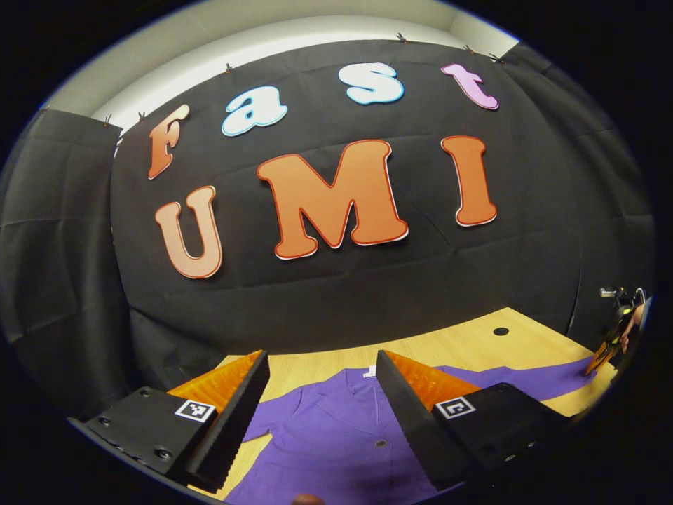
Work out which of the point at x=446, y=210 and the point at x=242, y=393 is closer to the camera.
the point at x=242, y=393
Camera distance of the point at x=501, y=224?
59.4 centimeters
Q: distance between the point at x=501, y=224 and the point at x=440, y=180?
27.7 centimeters
Which of the point at x=492, y=149 and the point at x=300, y=394 is at the front, depth-wise?
the point at x=300, y=394
Which would the camera see as farther away: the point at x=300, y=289 or the point at x=440, y=180?
the point at x=300, y=289
What is the true 3D distance from the point at x=300, y=394 to the point at x=492, y=149?
104.2 centimeters
